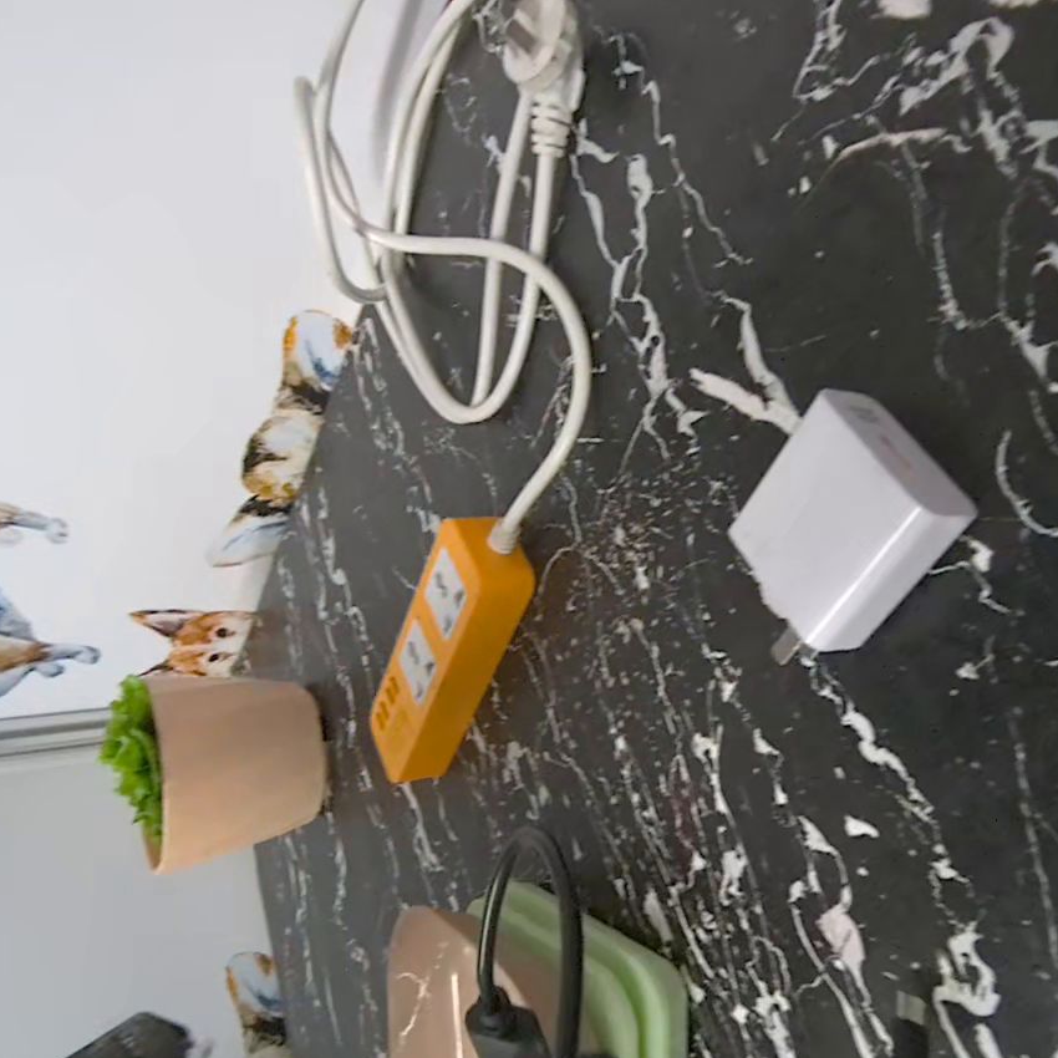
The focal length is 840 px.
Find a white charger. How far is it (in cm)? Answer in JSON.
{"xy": [855, 515], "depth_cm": 22.6}
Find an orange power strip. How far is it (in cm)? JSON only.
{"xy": [474, 593], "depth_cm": 39.5}
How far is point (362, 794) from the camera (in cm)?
60.5
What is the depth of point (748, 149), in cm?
28.6
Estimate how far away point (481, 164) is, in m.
0.430
